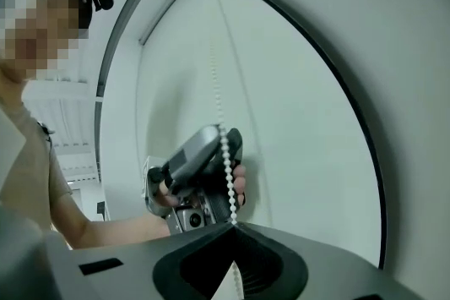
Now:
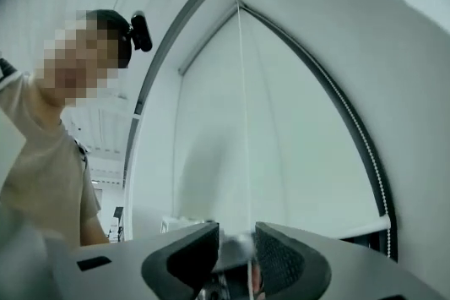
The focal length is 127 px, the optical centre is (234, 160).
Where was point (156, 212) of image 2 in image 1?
[130, 188]
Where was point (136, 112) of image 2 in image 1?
[98, 95]
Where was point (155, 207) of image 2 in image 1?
[128, 183]
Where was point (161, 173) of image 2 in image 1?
[129, 147]
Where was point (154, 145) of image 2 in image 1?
[118, 119]
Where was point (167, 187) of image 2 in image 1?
[137, 160]
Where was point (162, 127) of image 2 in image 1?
[125, 99]
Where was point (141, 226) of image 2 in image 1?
[117, 205]
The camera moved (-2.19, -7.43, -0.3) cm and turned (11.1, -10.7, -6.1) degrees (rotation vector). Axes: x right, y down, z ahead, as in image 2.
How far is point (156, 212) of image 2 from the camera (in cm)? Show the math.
Same point in image 1: (130, 188)
Lens distortion: too large to triangulate
Depth by eye ≈ 55.1 cm
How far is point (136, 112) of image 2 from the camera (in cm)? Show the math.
Same point in image 1: (98, 95)
Lens distortion: too large to triangulate
Depth by eye ≈ 149.6 cm
